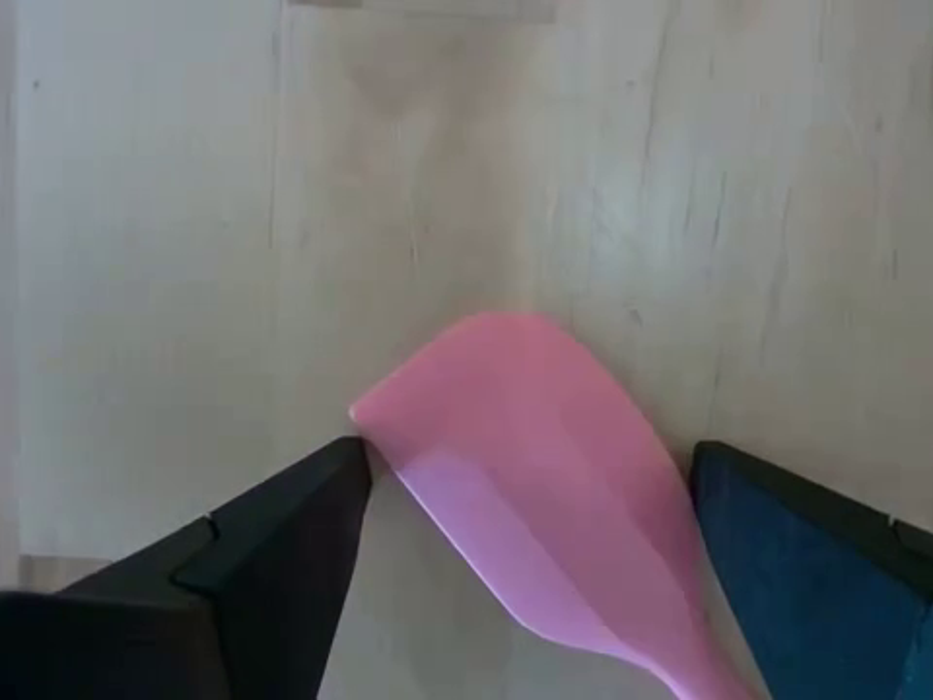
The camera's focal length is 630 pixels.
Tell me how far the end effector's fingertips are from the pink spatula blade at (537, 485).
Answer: That's about 0.009 metres.
